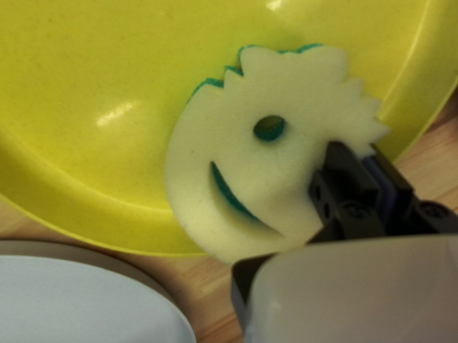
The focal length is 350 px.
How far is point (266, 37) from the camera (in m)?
0.16
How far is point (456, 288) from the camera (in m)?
0.07
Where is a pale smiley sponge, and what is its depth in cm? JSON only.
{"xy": [296, 99], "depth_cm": 14.2}
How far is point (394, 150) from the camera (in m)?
0.20
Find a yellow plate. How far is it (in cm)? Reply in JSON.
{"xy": [49, 83], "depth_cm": 15.7}
